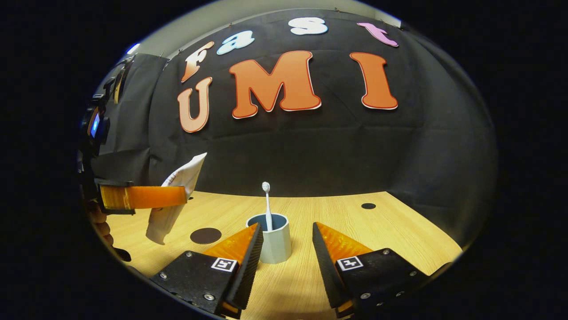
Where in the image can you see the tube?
(187, 172)

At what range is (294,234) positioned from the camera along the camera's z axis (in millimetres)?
336

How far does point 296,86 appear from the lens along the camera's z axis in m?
0.457

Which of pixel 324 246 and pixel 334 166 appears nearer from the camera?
pixel 324 246

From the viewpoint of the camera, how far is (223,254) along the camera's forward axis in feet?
0.268

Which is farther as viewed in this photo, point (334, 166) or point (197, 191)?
point (197, 191)

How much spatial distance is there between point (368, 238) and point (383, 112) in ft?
1.618

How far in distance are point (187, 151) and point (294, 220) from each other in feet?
2.334

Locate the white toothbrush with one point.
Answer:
(267,202)

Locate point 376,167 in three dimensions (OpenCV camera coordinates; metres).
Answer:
(0.384, 0.016, 0.506)

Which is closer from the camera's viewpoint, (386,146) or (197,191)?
(386,146)

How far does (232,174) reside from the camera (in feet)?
2.186

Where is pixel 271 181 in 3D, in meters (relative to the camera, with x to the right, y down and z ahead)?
(-0.060, 0.090, 0.635)

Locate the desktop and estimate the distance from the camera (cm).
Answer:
(390, 239), 21.5 cm

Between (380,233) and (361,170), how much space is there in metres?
0.329

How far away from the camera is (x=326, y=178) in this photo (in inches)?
22.63

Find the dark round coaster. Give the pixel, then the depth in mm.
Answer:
(205, 235), 306 mm

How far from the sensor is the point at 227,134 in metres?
0.593

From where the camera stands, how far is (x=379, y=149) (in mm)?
478

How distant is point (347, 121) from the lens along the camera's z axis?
1.546 ft

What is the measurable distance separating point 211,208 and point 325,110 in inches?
25.17
